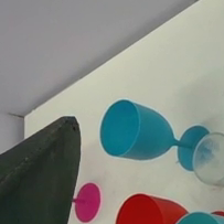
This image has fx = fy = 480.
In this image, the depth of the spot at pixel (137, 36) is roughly 97.4 centimetres.
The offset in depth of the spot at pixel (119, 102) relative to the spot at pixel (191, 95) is -12.6 centimetres.
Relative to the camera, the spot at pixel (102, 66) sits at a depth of 104.5 centimetres.
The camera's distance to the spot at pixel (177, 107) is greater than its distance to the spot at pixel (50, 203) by 72.0 centimetres.
